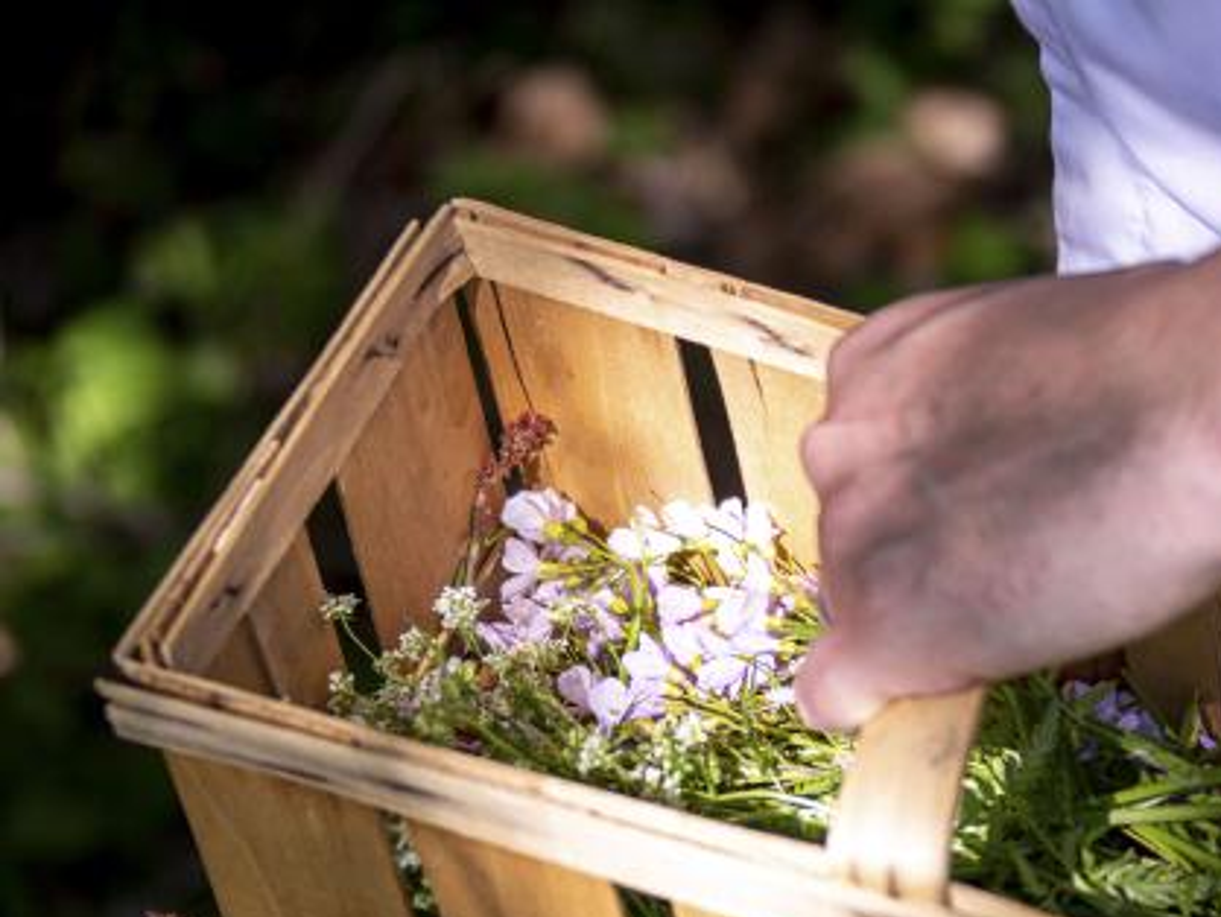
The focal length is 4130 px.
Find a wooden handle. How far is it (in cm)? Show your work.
Location: (904, 795)
Edges: (874, 889), (936, 696)
Size in the image = sqrt((936 - 874)**2 + (889 - 696)**2) = 203 px
Actual size ~ 4.1 cm
Distance = focal length * actual size / size in the image = 4130 * 4.1 / 203 = 83.4 cm
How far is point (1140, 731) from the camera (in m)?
0.998
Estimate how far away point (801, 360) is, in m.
0.980
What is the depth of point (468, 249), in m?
1.020
